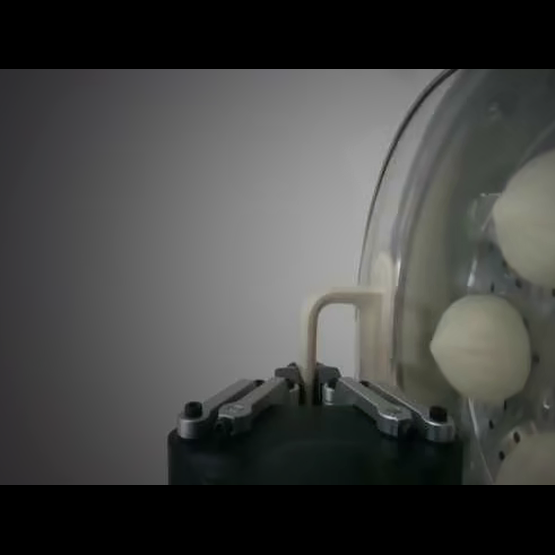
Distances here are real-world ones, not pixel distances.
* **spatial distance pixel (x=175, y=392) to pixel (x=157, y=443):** 3.1 inches
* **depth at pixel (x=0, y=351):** 20.5 inches
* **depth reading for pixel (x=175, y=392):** 21.4 inches
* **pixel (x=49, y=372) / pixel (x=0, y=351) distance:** 2.7 inches
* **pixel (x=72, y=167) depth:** 20.4 inches
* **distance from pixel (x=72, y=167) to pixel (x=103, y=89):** 4.5 inches
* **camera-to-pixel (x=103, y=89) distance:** 20.4 inches
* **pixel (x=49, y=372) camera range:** 20.8 inches
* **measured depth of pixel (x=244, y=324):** 21.4 inches
